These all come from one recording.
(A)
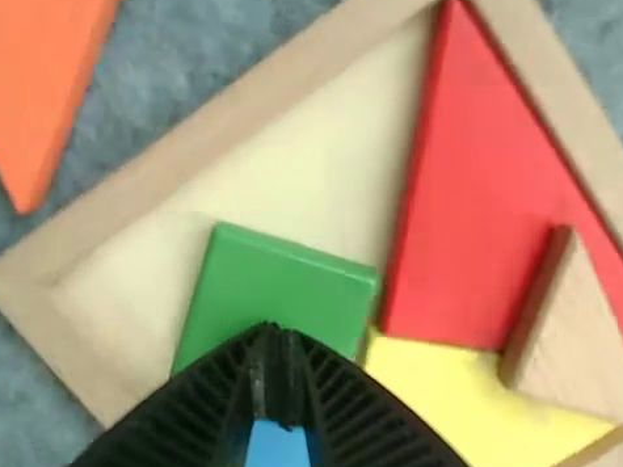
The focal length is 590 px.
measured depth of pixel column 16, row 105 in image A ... 106 mm
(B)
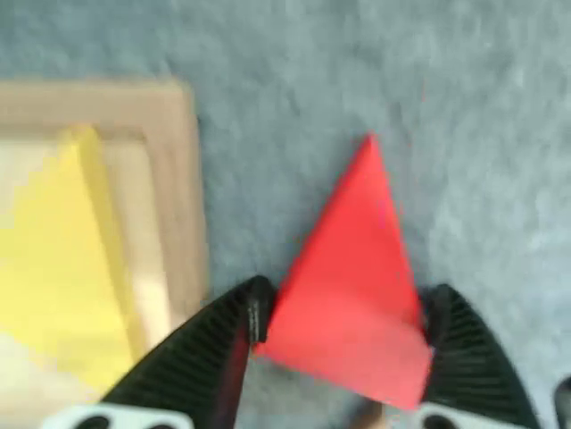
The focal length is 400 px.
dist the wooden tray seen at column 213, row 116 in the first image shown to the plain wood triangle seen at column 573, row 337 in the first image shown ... 79 mm
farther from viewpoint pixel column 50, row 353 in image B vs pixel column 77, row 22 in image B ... pixel column 50, row 353 in image B
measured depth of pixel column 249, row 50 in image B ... 86 mm
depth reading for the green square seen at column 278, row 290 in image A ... 116 mm
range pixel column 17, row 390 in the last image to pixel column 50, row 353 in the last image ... 34 mm
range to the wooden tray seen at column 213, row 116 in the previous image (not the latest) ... 108 mm
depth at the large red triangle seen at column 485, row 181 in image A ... 111 mm
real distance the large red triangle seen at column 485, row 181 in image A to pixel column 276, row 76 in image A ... 44 mm
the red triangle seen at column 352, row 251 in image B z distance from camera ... 99 mm
